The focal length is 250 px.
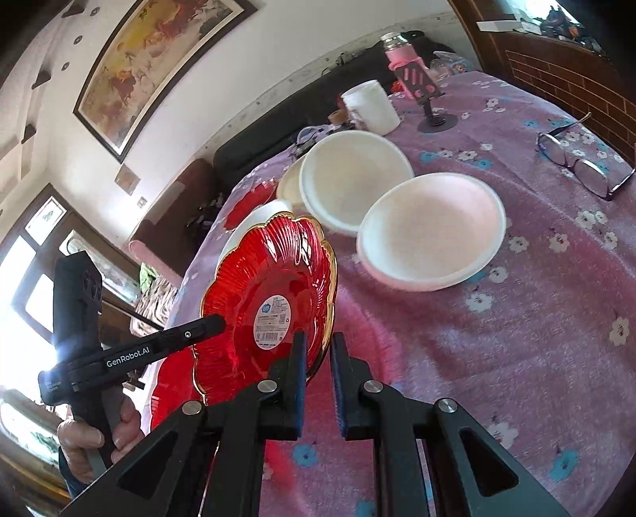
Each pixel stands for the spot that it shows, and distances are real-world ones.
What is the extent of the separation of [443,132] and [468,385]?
0.39 meters

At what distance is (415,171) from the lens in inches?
11.71

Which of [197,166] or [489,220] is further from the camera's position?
[197,166]

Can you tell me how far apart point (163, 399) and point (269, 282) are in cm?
26.3

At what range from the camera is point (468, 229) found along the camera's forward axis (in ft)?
0.63

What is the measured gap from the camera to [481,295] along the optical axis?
0.17 meters

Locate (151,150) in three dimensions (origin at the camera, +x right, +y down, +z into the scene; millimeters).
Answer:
(-1510, -1156, 1678)

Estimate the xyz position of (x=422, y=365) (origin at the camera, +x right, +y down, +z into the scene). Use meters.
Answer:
(0.083, 0.069, 0.164)

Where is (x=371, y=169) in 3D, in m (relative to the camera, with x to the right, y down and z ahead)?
(0.072, -0.131, 0.279)

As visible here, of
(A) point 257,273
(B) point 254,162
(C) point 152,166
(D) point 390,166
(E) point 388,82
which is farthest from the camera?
(C) point 152,166

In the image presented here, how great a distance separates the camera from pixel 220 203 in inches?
63.78

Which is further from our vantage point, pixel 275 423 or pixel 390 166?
pixel 390 166

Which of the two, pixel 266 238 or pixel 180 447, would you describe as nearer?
pixel 180 447

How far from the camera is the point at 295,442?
178 millimetres

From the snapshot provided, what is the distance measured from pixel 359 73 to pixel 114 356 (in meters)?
1.61

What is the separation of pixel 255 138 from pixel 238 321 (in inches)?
63.98

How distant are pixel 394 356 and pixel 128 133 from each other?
8.547ft

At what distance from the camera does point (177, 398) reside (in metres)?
0.28

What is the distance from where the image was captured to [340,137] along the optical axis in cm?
26.1

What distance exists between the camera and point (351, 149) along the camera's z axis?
269 mm

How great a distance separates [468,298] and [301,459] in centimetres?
19.5

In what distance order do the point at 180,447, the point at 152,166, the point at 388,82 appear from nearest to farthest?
the point at 180,447 < the point at 388,82 < the point at 152,166

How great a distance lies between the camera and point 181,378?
29.7cm
